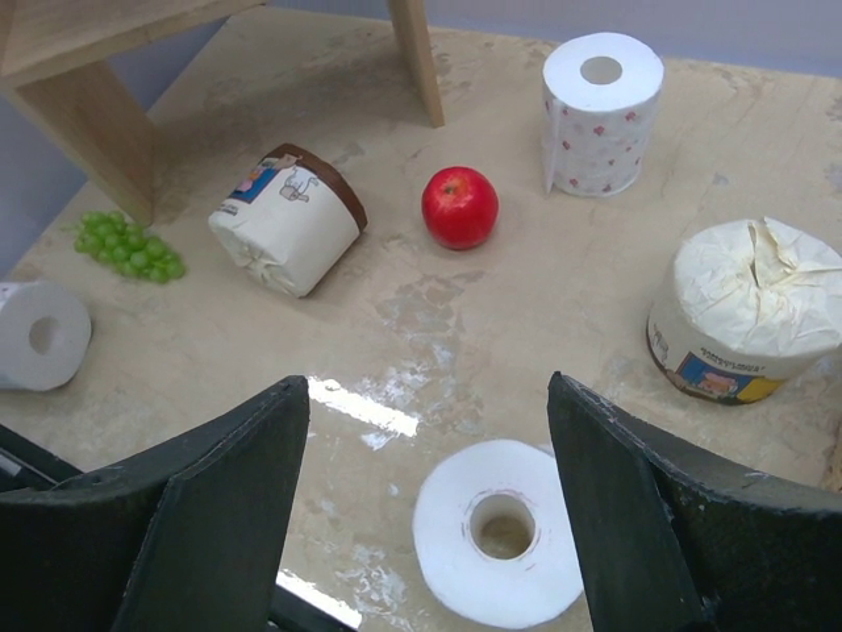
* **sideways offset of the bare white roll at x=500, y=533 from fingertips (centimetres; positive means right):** 4.5
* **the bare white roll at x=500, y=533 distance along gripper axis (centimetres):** 2.5
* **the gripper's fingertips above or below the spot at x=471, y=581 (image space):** above
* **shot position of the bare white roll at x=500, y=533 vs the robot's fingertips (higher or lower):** lower
